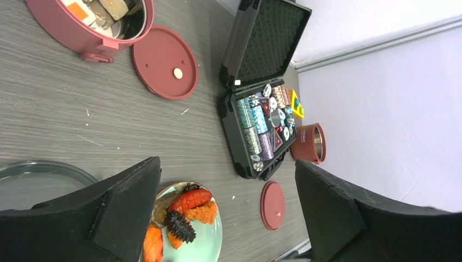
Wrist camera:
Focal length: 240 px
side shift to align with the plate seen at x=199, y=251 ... 6 centimeters to the left
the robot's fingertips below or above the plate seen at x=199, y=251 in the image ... above
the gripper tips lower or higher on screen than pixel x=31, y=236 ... higher
